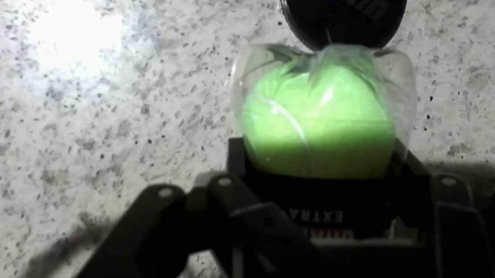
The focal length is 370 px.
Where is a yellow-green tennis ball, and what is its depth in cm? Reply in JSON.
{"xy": [317, 124], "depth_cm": 14.5}
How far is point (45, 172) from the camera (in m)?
0.204
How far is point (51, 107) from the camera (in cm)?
20.4
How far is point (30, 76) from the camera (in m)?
0.202
